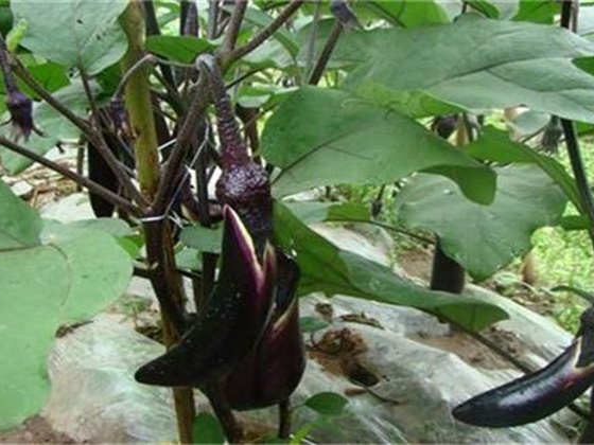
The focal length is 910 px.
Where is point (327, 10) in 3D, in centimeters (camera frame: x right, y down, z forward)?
(3, -20, 86)

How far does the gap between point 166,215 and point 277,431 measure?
11.8 inches

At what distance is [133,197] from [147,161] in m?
0.05

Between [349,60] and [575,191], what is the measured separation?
191 mm

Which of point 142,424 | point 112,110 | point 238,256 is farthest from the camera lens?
point 142,424

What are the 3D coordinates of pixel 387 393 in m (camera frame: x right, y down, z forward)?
(0.09, 0.17, 0.88)

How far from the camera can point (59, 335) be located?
3.13 ft

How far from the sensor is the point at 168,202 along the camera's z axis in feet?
1.63

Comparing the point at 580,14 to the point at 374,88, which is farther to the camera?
the point at 580,14

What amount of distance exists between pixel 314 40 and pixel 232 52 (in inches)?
7.7

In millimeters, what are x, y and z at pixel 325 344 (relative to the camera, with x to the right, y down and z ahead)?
(30, 131, 977)

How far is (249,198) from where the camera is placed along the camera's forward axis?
40cm

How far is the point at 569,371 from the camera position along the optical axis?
0.53 m

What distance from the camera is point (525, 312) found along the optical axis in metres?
1.29

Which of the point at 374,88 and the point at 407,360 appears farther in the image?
the point at 407,360

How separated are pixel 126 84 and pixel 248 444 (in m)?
0.31

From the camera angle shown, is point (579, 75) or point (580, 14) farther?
point (580, 14)

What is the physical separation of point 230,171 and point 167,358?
0.10m

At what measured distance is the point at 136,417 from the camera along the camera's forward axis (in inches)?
31.1

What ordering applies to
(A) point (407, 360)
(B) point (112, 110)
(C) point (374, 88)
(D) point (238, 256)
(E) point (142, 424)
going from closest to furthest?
(D) point (238, 256), (C) point (374, 88), (B) point (112, 110), (E) point (142, 424), (A) point (407, 360)

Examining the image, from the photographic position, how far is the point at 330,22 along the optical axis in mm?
773

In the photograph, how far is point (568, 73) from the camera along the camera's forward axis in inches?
21.7

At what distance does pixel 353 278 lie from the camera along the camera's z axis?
1.96 ft
